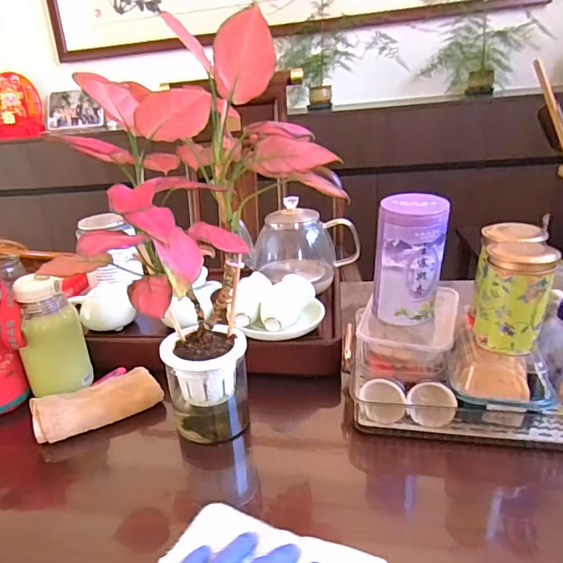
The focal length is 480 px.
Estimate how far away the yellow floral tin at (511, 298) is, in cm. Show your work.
Edges: (525, 242), (498, 354)
True size ≈ 13.0 cm
Size in pixels = √((525 − 498)² + (354 − 242)²) = 115 px
Depth = focal length × true size ÷ size in pixels = 480 × 13.0 ÷ 115 = 54.3 cm
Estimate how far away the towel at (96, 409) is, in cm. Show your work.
Edges: (32, 424), (160, 385)
True size ≈ 18.8 cm
Size in pixels = √((160 − 32)² + (424 − 385)²) = 134 px
Depth = focal length × true size ÷ size in pixels = 480 × 18.8 ÷ 134 = 67.3 cm
